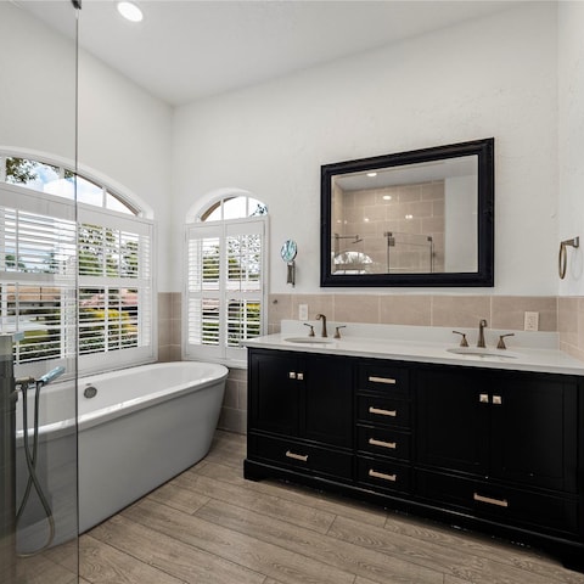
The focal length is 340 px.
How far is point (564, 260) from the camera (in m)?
1.948
